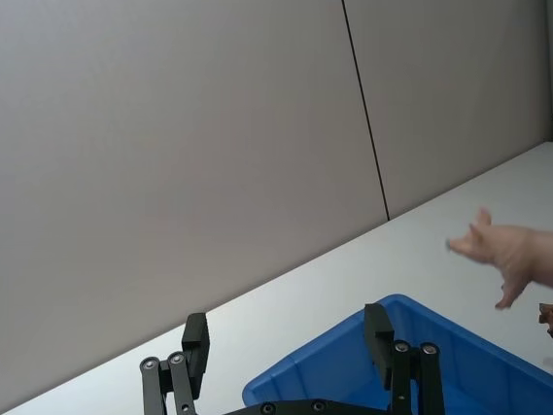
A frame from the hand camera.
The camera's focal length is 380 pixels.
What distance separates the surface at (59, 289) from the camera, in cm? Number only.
48.6
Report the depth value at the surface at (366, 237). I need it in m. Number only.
0.648
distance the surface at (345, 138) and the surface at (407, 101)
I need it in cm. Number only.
13.6
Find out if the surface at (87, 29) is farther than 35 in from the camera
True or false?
false
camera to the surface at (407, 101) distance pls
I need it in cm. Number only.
65.1
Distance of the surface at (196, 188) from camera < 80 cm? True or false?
true
